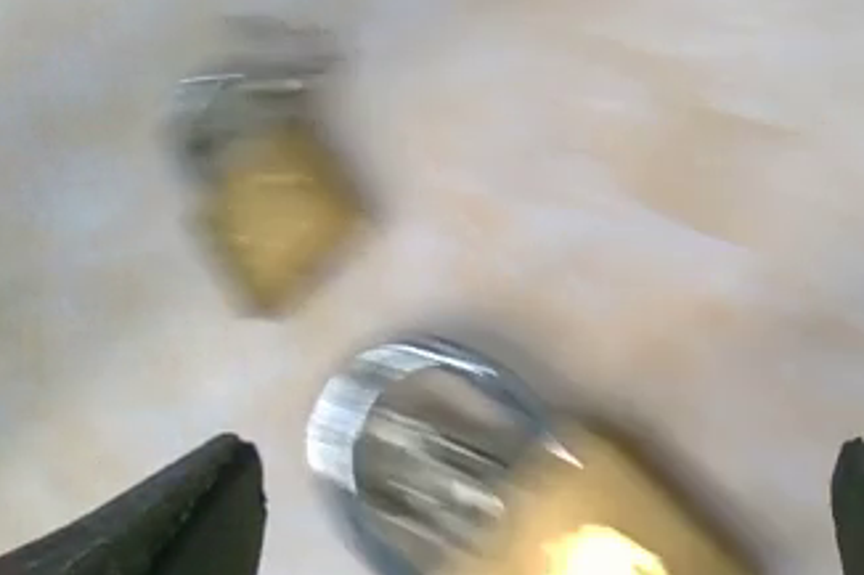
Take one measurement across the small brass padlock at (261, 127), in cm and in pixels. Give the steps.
Physical size ≈ 7.0 cm
Edges: (241, 21), (295, 305)
Size in the image = √((295 - 241)² + (305 - 21)²) = 289 px
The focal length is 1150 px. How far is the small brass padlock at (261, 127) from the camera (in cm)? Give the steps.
Depth = focal length × physical size / size in the image = 1150 × 7.0 / 289 = 27.9 cm
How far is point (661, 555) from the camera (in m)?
0.213
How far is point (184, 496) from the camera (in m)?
0.119
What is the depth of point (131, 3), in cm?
28.6
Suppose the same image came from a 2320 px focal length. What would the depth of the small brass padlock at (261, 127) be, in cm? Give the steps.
Depth = focal length × physical size / size in the image = 2320 × 7.0 / 289 = 56.2 cm
